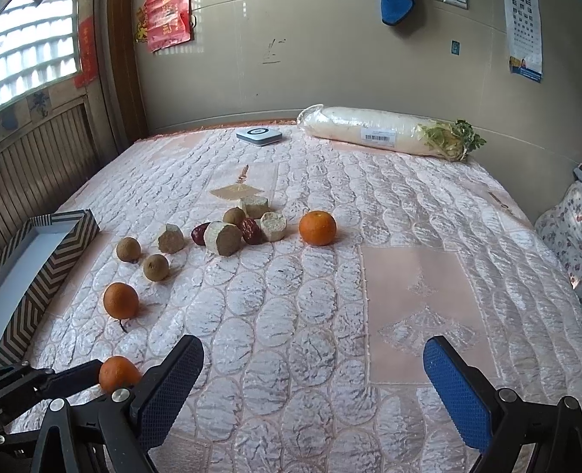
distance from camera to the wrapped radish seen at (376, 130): 41 centimetres
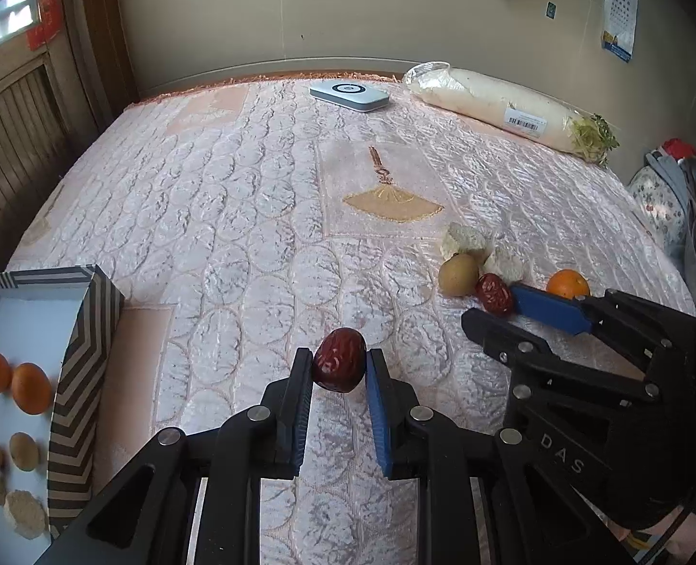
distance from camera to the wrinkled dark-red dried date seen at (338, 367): 11 centimetres
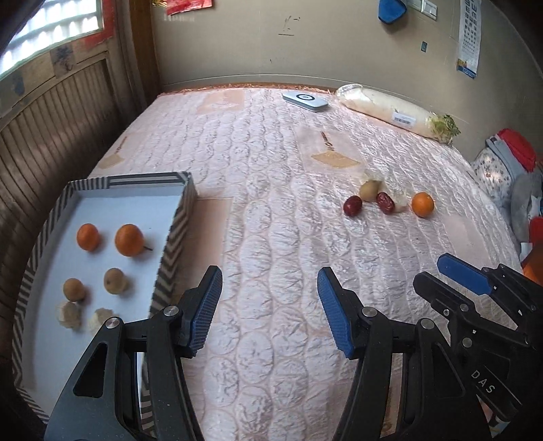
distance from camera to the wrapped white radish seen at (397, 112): 35 centimetres
